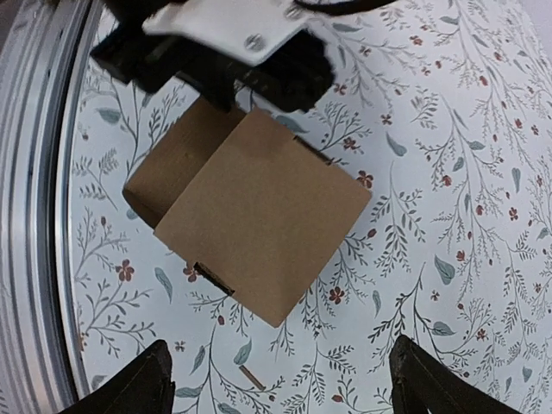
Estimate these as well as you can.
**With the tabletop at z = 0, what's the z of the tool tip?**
The tips are 15 centimeters up.

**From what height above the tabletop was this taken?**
The camera is at 25 centimeters.

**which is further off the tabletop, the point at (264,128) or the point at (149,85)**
The point at (149,85) is higher.

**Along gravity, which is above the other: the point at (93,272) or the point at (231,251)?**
The point at (231,251) is higher.

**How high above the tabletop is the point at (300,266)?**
It's 6 centimeters up.

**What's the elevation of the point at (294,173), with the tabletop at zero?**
It's 6 centimeters up.

